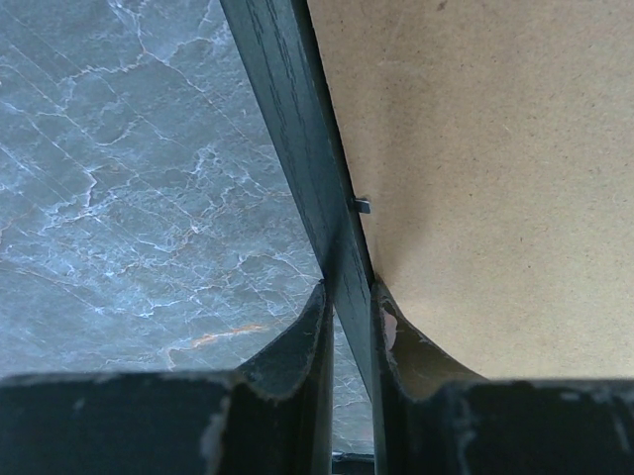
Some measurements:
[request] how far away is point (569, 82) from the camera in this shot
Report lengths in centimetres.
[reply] Roughly 9 centimetres.
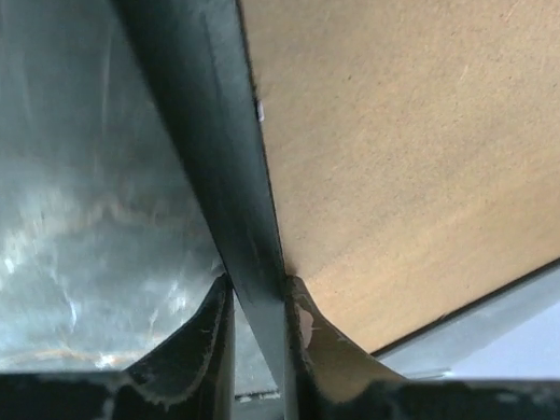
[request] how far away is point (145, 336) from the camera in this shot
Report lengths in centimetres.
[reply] Roughly 16 centimetres.
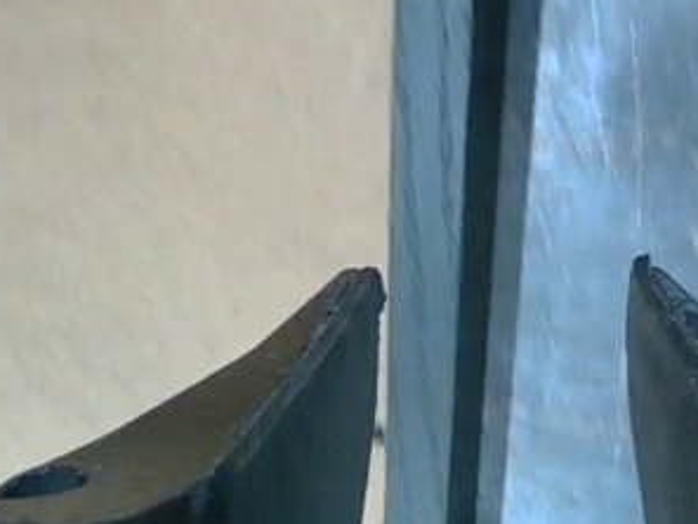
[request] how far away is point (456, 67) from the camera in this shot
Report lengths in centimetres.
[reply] Roughly 18 centimetres.
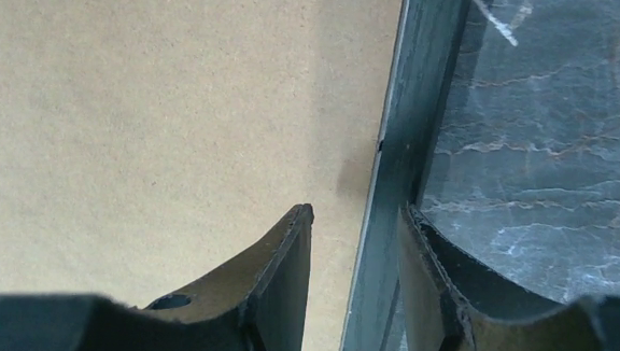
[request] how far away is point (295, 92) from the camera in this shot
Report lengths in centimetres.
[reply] Roughly 17 centimetres.
